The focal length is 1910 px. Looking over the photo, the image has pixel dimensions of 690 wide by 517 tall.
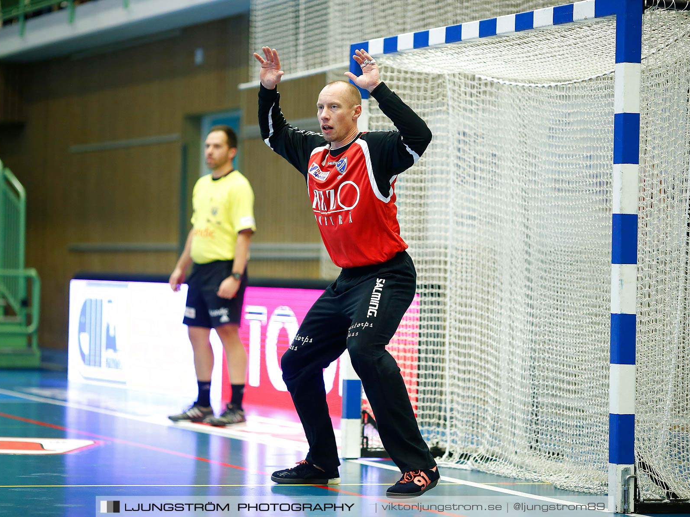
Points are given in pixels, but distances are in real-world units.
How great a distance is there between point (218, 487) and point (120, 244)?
22228 millimetres

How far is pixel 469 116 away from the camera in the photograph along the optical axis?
40.6 feet

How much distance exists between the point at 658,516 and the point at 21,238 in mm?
19767

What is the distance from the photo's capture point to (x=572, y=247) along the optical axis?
35.2 ft

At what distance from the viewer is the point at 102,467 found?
1033 cm

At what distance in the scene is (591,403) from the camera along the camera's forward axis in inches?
406

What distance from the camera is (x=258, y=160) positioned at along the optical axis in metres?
25.8

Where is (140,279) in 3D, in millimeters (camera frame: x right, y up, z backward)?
(-2190, -228, -20433)

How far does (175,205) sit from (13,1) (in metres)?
6.80

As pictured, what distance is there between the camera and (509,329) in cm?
1151

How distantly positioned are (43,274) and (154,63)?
6395 millimetres

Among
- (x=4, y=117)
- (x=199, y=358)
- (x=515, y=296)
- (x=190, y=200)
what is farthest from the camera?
(x=4, y=117)

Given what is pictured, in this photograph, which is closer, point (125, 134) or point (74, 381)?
point (74, 381)

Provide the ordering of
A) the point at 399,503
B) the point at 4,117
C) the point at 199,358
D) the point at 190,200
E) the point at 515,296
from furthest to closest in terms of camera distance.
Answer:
the point at 4,117, the point at 190,200, the point at 199,358, the point at 515,296, the point at 399,503

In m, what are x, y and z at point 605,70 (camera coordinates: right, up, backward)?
(1.53, 1.11, -11.20)

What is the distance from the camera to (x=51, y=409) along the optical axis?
15676 millimetres

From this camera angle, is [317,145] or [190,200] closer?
[317,145]

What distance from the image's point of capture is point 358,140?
907 centimetres

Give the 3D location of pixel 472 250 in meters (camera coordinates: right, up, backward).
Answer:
(0.81, 0.05, -12.13)

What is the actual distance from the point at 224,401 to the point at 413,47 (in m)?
7.14

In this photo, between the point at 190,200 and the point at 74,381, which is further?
the point at 190,200

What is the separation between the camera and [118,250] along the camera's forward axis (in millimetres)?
31441

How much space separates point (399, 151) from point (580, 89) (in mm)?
2853
